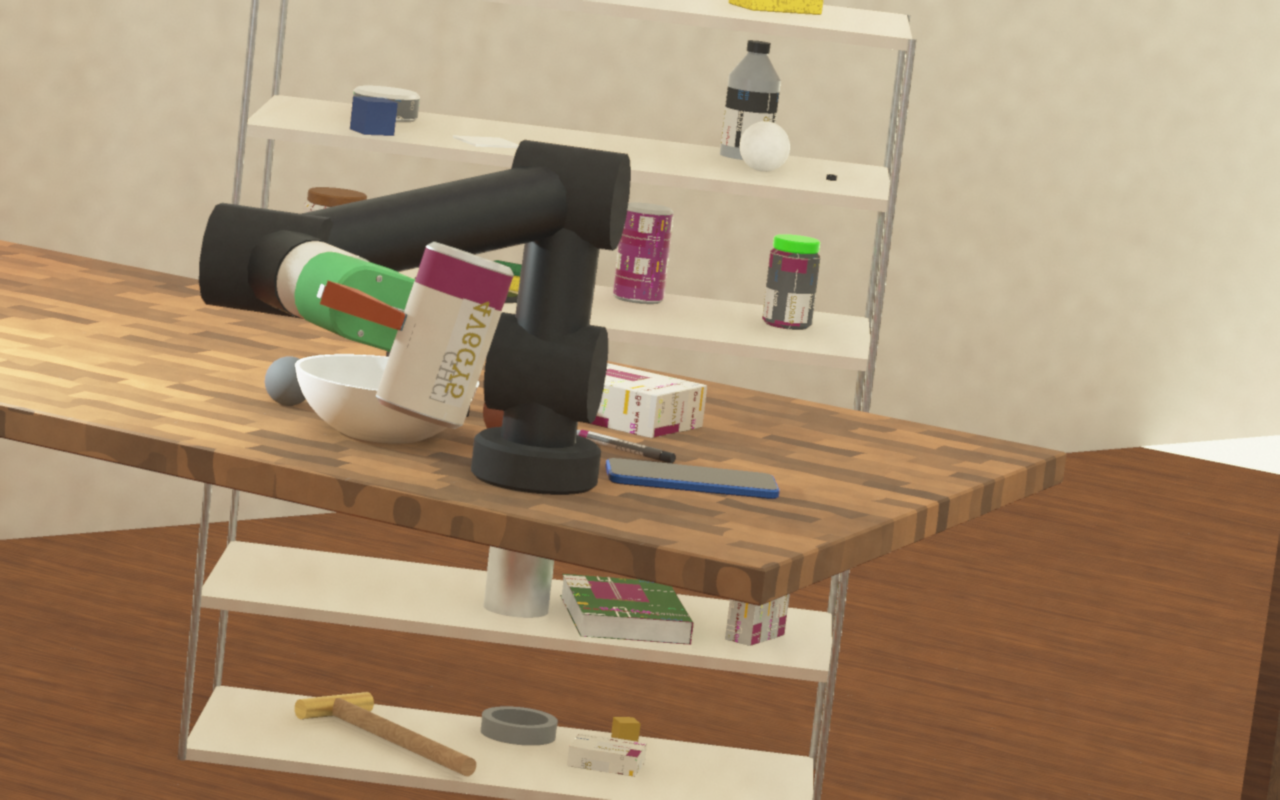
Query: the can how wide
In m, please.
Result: 0.06 m
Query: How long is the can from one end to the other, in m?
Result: 0.12 m
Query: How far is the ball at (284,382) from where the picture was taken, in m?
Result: 3.65 m
